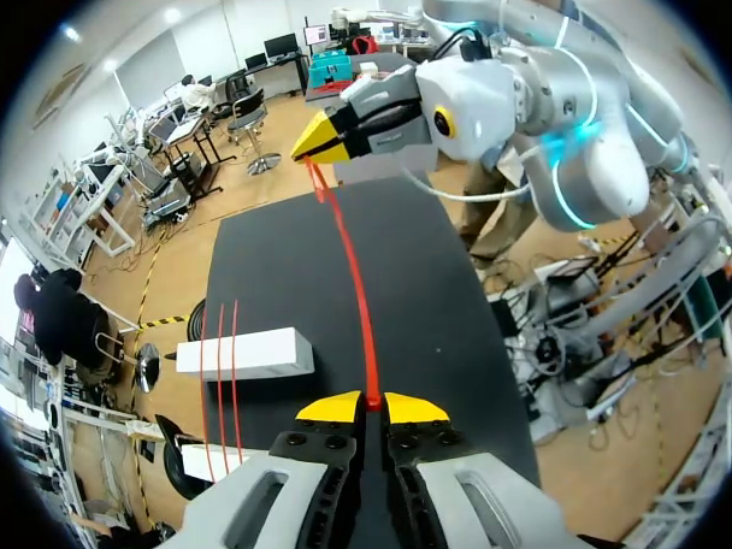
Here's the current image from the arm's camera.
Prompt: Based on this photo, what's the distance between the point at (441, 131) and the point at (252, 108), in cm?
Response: 214.4cm

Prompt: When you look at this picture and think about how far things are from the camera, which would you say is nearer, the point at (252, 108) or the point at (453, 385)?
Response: The point at (453, 385)

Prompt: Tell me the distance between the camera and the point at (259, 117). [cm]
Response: 174.3cm

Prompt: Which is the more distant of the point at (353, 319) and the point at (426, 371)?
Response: The point at (353, 319)

